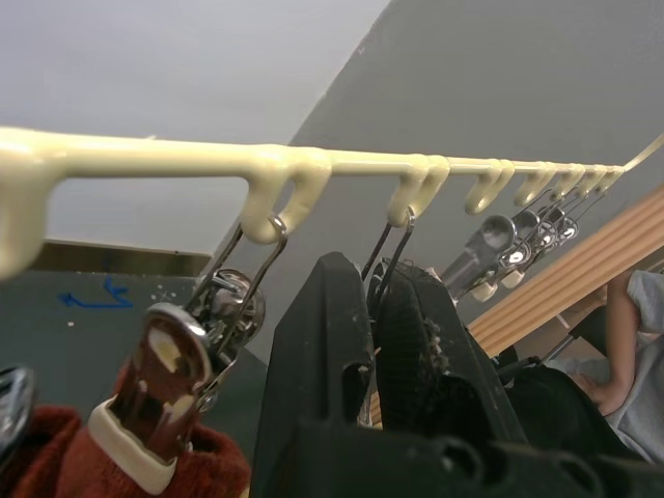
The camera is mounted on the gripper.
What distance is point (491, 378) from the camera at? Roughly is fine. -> Somewhere near 66 mm.
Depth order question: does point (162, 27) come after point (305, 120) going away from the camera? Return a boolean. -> False
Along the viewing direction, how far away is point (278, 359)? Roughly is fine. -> Around 71 mm.
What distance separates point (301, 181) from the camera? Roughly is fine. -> 80 mm.
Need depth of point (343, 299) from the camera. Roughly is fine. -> 75 mm.
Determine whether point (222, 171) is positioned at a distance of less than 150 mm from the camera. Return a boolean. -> True
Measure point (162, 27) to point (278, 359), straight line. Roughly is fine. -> The distance is about 733 mm.
